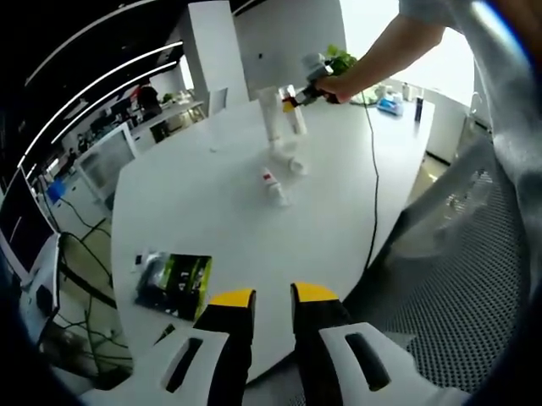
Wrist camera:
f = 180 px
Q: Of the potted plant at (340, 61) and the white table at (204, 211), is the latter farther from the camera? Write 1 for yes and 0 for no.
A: 0
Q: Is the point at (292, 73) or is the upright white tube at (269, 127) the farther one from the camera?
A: The point at (292, 73).
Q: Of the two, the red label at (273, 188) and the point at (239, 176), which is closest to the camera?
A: The red label at (273, 188).
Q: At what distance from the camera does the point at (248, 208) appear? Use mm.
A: Roughly 348 millimetres.
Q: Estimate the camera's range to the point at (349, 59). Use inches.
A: Roughly 30.0 inches.
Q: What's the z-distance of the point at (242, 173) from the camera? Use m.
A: Roughly 0.442 metres.
